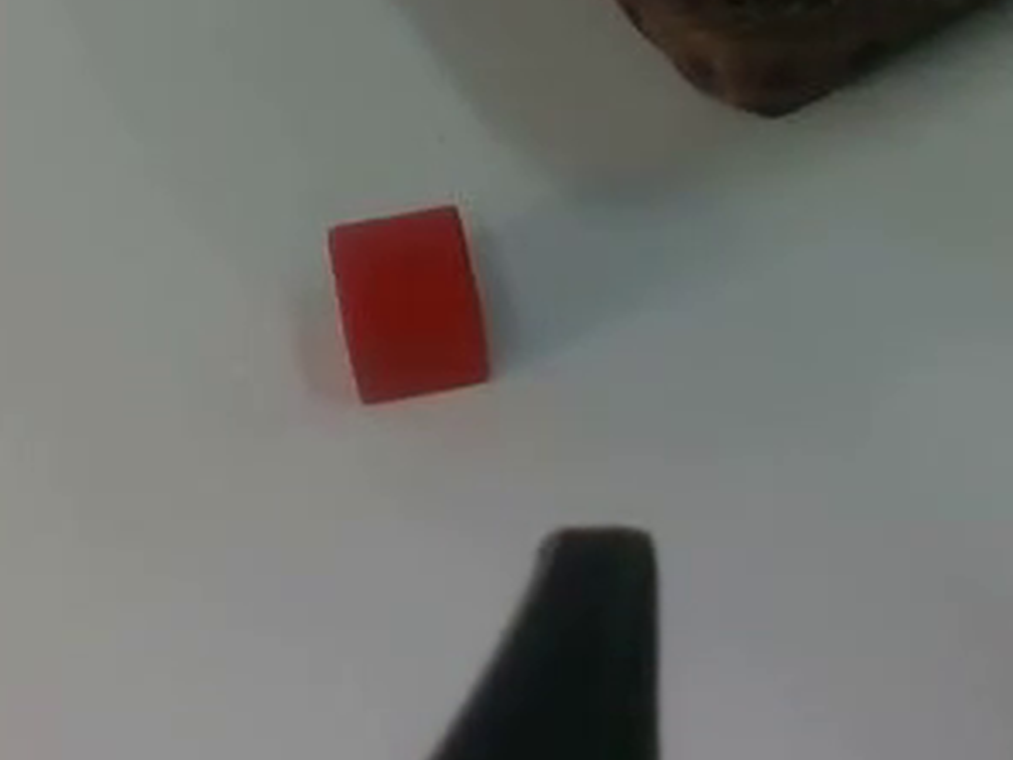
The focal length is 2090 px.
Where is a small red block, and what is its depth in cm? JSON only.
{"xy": [415, 326], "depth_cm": 43.4}
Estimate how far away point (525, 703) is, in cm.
12.3
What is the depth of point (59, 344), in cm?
46.5
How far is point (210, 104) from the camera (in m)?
0.510
